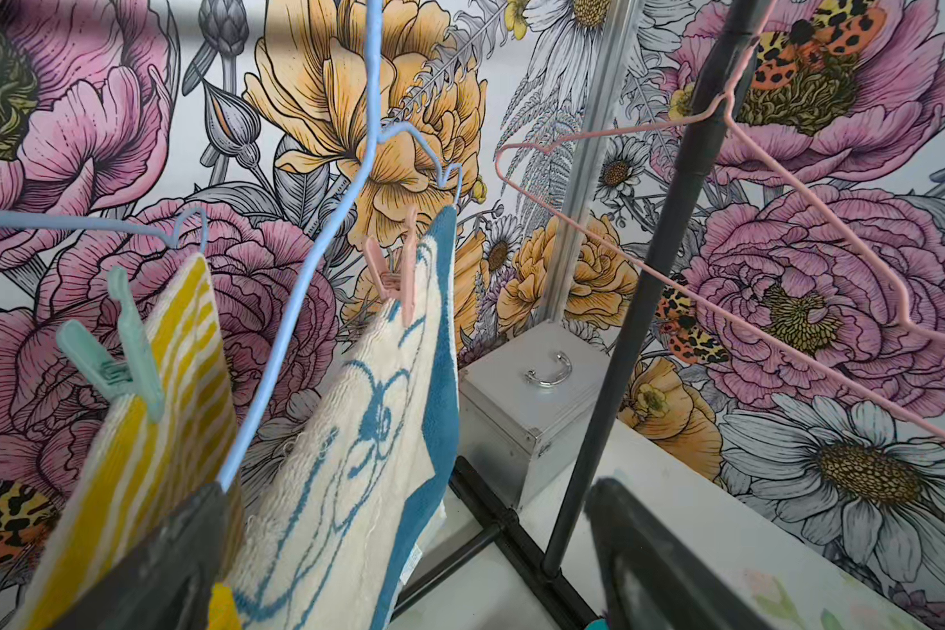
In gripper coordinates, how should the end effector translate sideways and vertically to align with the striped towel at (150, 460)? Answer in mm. It's 104 mm to the left and 54 mm down in the gripper's frame.
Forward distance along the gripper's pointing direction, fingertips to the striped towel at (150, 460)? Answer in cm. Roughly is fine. 6 cm.
